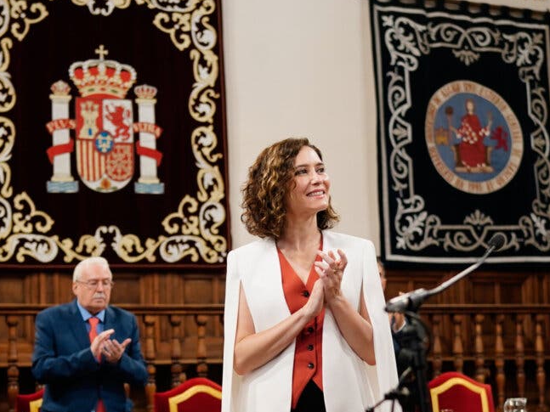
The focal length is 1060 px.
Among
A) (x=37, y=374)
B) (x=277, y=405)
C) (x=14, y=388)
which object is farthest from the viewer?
(x=14, y=388)

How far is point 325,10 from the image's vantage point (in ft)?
28.5

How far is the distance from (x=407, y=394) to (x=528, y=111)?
7.95m

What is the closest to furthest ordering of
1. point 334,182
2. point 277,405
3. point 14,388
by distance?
point 277,405, point 14,388, point 334,182

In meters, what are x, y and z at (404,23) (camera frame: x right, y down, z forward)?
(1.07, -1.51, 8.81)

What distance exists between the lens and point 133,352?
5.28 metres

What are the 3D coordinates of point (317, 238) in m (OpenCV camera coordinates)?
(0.11, 0.08, 2.70)

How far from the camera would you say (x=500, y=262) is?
8.69 meters

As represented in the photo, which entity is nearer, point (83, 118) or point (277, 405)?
point (277, 405)

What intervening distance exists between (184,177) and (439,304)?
2.26 metres

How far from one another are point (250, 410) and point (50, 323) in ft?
9.04

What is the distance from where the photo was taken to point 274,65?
849 cm

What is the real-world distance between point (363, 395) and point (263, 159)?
0.65 metres

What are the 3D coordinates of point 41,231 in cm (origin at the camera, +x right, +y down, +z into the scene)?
(-166, 18, 765)

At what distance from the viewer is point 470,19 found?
9.01 metres

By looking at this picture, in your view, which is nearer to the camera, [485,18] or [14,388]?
[14,388]

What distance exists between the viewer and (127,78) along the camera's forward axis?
8069 mm

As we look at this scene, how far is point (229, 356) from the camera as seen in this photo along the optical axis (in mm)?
2510

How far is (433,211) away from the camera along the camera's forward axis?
8608 mm

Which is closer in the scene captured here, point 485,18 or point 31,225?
point 31,225

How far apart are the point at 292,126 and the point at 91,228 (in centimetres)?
180

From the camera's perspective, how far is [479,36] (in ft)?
29.6

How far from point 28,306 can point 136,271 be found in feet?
3.05
